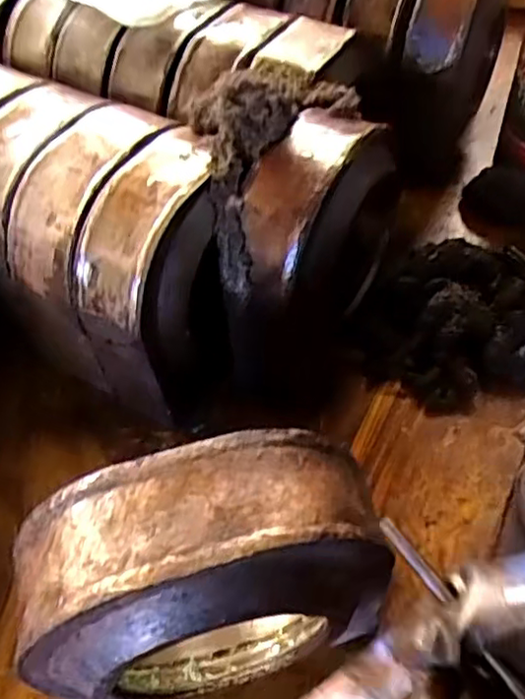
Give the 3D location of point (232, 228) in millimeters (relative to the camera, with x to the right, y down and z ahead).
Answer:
(-30, -127, 676)

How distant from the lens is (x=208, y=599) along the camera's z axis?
0.44 m

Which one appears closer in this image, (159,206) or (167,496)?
(167,496)

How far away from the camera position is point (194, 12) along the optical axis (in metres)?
0.91

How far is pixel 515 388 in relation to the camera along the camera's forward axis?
0.83 metres

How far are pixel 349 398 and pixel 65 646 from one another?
1.654 feet

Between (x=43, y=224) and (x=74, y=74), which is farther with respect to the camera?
(x=74, y=74)

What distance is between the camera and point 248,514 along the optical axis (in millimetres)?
447

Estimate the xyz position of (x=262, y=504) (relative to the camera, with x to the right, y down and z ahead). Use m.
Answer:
(0.001, 0.107, 0.452)

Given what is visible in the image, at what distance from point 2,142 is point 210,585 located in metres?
0.56

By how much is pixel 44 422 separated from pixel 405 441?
461 millimetres

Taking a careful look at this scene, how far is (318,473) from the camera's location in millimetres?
486

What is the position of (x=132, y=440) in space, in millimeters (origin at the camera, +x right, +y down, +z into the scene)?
(-164, 115, 839)

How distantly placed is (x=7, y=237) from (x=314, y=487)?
465mm

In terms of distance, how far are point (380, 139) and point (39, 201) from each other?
383mm

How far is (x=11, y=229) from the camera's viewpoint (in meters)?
0.72

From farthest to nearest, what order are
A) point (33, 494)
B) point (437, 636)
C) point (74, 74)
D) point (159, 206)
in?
point (74, 74), point (33, 494), point (159, 206), point (437, 636)

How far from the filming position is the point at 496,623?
1.261 feet

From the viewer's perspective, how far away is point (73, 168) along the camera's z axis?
70.3 cm

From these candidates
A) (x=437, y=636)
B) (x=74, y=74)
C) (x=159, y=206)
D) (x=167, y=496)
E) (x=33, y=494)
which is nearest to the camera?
(x=437, y=636)

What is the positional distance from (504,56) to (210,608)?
115.1cm

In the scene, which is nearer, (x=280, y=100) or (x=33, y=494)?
(x=280, y=100)

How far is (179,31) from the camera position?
92.3 cm
